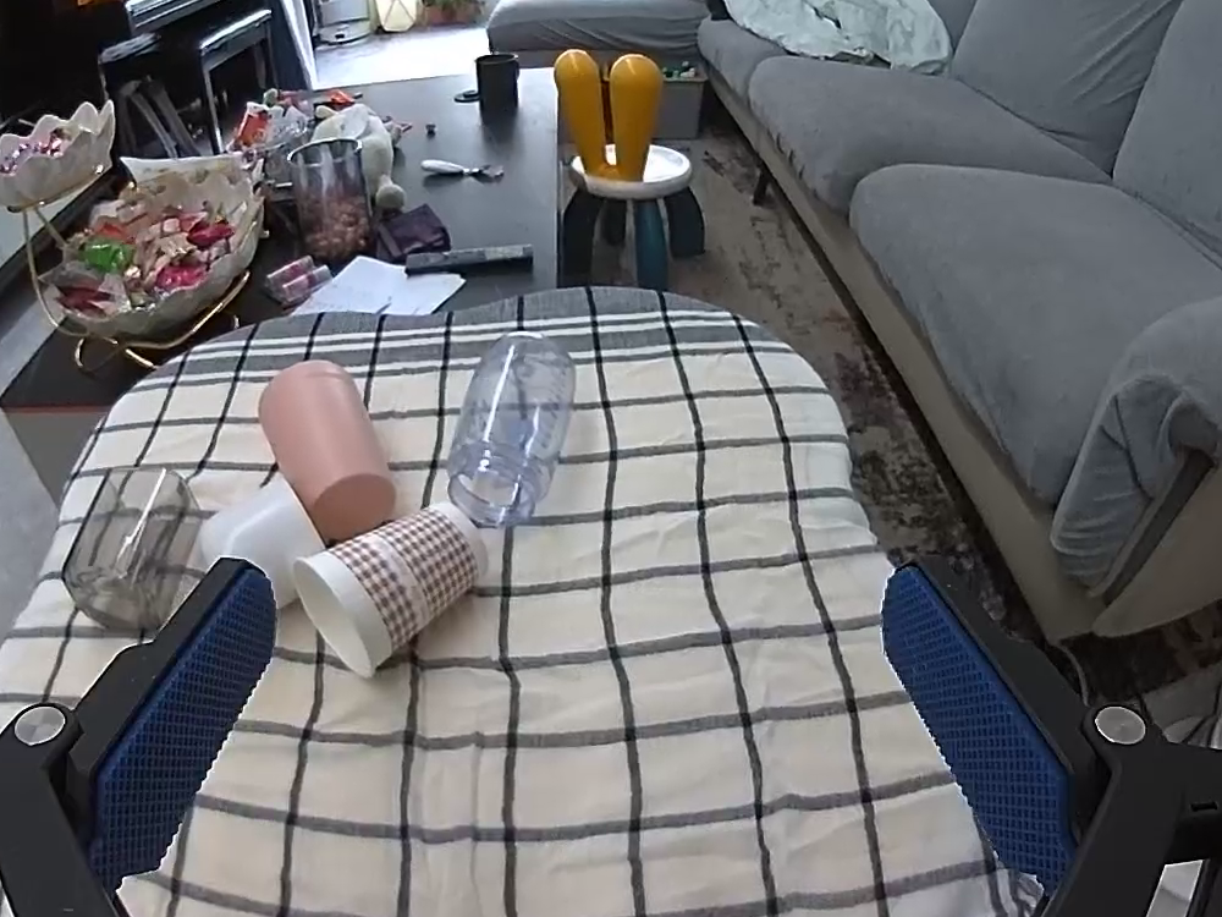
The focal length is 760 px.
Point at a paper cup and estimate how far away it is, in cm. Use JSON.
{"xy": [373, 589], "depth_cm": 34.9}
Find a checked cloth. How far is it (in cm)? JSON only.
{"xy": [644, 827], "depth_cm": 29.7}
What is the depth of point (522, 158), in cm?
123.1
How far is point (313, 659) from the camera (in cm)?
37.6
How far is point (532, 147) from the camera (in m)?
1.269
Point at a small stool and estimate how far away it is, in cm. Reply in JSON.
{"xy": [604, 203], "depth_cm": 159.5}
